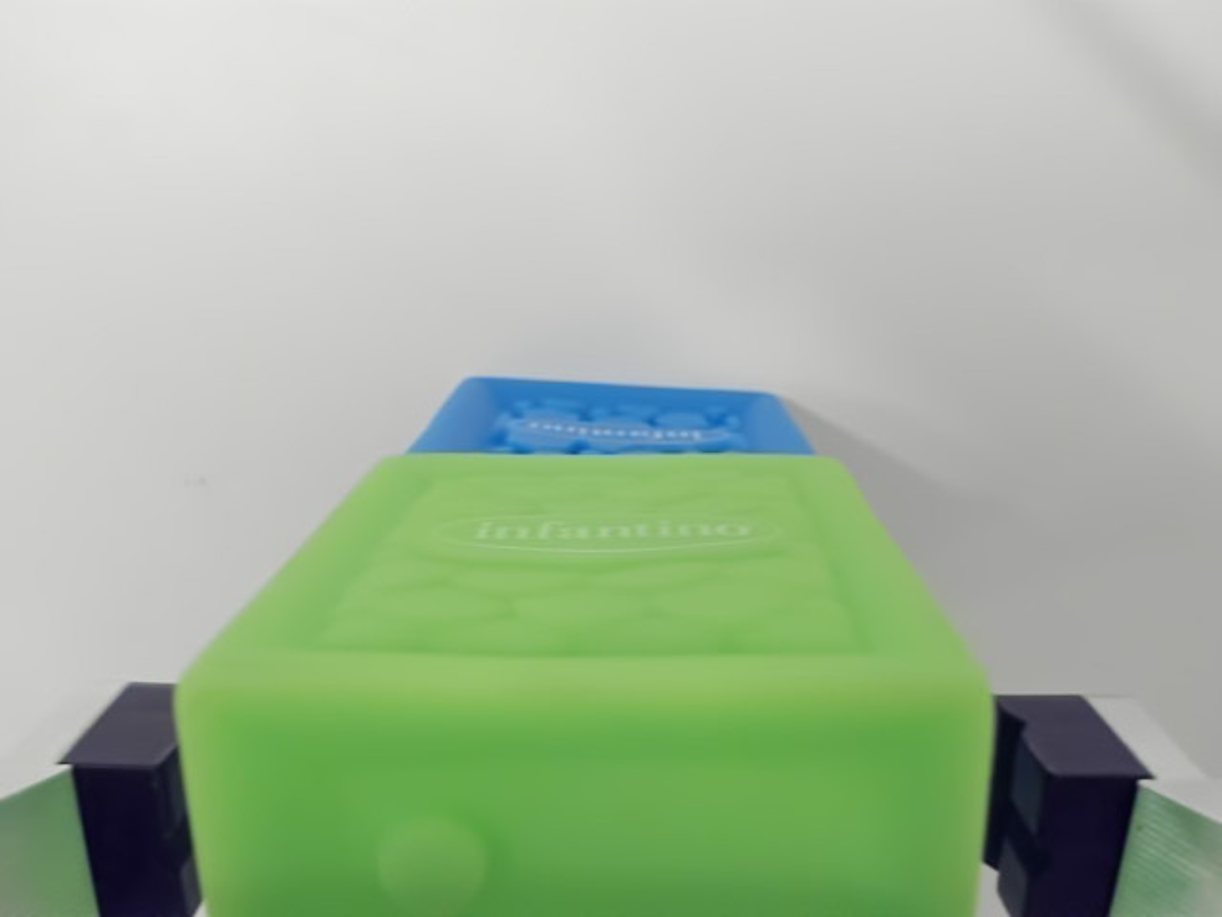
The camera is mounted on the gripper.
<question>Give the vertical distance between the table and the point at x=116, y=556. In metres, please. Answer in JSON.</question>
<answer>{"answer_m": 0.000}</answer>
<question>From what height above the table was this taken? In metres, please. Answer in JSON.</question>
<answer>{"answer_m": 0.160}</answer>
